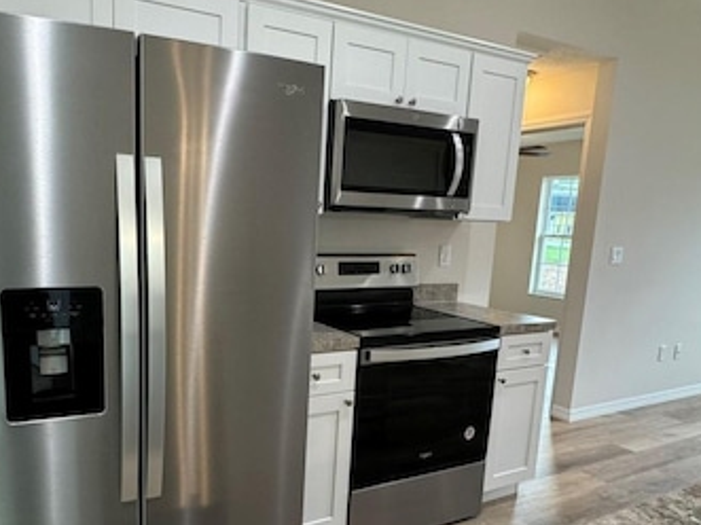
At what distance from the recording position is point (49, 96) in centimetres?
123

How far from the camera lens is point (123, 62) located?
1.32 meters

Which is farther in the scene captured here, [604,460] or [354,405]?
[604,460]

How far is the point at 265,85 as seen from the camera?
5.11 feet

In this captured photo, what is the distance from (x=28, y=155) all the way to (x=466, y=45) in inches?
88.2

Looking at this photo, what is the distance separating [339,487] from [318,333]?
66 centimetres

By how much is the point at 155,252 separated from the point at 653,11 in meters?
4.12

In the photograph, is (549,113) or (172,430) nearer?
(172,430)

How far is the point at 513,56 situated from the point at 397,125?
95cm

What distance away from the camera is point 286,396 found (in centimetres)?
170

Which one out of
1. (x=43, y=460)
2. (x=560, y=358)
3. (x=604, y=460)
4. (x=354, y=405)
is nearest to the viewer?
(x=43, y=460)

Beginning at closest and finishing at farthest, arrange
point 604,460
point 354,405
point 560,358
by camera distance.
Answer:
point 354,405, point 604,460, point 560,358

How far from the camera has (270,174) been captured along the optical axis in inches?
62.6

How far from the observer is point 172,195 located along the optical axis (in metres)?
1.41

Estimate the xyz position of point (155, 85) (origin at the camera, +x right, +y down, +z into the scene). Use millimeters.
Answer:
(-496, -440, 1366)

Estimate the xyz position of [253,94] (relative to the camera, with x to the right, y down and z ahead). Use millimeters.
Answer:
(-280, -455, 1536)

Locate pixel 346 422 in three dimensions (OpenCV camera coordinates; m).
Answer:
(-0.03, 0.64, 2.20)

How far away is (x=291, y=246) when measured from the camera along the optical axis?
65.2 inches

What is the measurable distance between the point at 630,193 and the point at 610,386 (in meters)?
1.44

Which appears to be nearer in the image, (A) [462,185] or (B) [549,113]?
(A) [462,185]

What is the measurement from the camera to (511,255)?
26.3 ft

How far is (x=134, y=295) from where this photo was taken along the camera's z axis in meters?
1.36

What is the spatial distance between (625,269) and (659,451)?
51.0 inches
